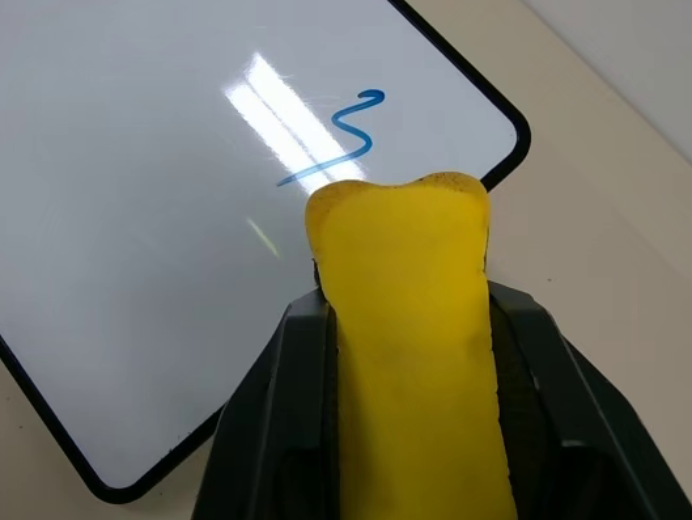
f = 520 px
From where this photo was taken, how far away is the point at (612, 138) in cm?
26.2
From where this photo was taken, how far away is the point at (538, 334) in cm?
7.6
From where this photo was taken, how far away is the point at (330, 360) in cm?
7.7
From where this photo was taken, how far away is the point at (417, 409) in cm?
7.6
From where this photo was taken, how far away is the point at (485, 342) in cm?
8.2
